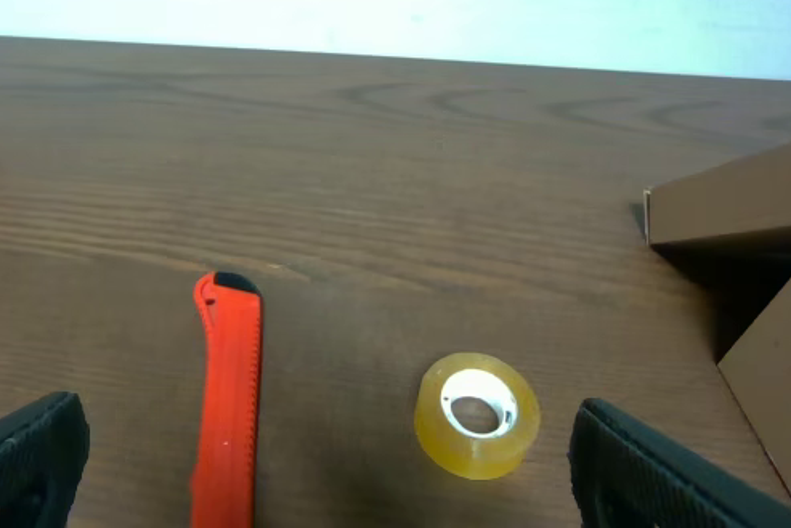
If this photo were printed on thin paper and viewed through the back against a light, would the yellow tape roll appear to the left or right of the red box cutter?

left

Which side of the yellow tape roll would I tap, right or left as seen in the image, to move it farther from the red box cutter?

left

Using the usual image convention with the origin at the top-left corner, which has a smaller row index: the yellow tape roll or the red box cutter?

the red box cutter

